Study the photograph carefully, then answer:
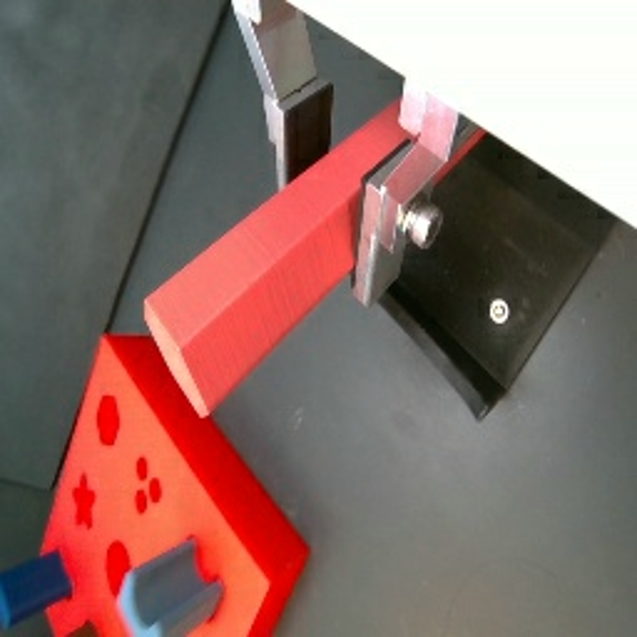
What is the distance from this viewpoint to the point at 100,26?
1.094ft

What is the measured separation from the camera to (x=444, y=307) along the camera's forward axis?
0.773 feet

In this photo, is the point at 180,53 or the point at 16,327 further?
the point at 16,327

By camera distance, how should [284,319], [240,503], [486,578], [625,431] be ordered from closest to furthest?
1. [284,319]
2. [625,431]
3. [486,578]
4. [240,503]

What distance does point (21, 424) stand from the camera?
44.8cm

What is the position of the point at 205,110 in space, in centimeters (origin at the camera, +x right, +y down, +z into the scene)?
(-9.9, -14.7, 36.2)

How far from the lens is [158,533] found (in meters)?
0.304

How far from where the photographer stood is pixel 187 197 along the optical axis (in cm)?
37.1

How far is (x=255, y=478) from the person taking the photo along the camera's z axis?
0.315 meters

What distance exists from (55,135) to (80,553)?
0.293m

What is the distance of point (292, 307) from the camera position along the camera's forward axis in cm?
12.9

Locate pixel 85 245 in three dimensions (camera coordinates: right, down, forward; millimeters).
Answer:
(-229, -58, 394)

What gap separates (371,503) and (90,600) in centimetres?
27.4

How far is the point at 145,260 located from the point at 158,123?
0.103 metres

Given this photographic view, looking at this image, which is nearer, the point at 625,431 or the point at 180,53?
the point at 625,431

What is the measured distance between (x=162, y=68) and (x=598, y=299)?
36.1cm

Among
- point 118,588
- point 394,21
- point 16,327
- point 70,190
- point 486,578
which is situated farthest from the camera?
point 16,327

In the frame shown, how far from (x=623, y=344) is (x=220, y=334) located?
7.97 inches

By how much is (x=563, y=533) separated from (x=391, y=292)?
133mm

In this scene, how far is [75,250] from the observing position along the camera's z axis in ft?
1.293

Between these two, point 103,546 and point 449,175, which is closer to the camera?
point 449,175

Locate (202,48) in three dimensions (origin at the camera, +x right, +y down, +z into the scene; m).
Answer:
(-0.098, -0.186, 0.350)

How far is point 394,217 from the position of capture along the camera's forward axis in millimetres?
118
